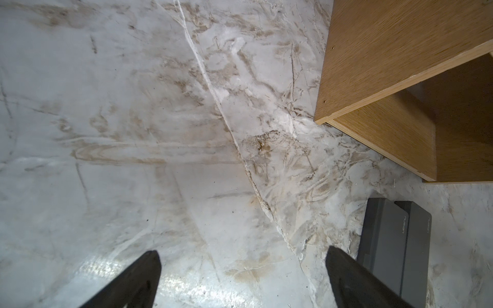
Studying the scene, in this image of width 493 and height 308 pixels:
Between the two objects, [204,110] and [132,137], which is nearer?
[132,137]

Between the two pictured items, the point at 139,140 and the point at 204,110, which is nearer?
the point at 139,140

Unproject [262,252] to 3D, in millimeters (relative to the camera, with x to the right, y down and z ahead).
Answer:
(23, 107, 214)

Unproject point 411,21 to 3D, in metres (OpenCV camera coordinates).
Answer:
(0.170, -0.132, 0.176)

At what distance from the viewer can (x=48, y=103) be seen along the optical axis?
154mm

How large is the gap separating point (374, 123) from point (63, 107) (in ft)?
1.33

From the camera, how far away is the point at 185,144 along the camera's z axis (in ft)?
0.64

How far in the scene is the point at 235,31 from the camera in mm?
235

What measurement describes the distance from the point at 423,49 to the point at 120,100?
0.954 ft

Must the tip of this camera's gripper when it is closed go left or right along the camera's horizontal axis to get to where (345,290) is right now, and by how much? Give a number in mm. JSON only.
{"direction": "right", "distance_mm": 47}

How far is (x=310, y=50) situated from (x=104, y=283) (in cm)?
38.2

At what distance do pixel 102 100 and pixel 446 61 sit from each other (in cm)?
30.3

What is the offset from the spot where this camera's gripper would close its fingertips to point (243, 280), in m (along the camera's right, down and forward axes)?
(0.000, 0.081, 0.106)

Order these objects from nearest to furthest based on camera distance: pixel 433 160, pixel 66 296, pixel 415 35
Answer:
pixel 66 296, pixel 415 35, pixel 433 160

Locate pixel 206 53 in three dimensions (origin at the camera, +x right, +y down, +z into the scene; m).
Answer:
(-0.046, -0.125, 0.215)

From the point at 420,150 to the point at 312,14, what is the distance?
0.32 metres

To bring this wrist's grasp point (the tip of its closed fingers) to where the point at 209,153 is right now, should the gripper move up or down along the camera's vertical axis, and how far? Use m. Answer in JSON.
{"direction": "up", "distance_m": 0.058}

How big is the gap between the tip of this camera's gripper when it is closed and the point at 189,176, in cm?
11.8

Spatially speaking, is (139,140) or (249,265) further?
(249,265)

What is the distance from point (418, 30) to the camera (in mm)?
167

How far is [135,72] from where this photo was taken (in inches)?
7.19

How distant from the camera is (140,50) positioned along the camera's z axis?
0.614 ft

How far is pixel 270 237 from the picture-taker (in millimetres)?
220

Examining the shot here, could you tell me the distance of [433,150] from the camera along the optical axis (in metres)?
0.36

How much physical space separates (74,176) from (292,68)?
0.29 metres

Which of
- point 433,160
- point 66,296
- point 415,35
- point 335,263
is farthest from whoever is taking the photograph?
point 433,160

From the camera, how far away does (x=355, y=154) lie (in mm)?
298
